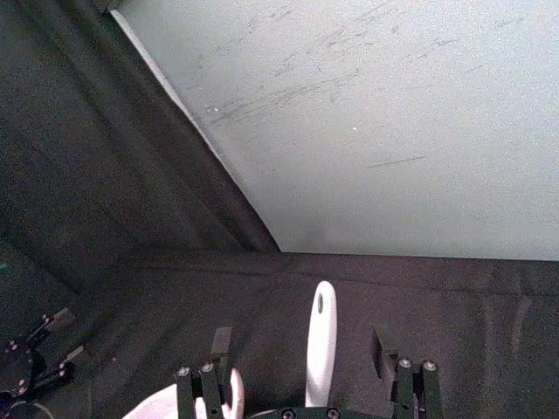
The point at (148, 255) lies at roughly 74.5 cm from the camera.
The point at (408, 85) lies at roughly 57.0 cm from the camera.
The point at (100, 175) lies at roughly 78.1 cm from the camera.
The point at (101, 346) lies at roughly 56.2 cm from the camera.
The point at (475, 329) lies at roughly 29.9 cm from the camera.
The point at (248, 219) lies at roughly 100.2 cm from the camera.
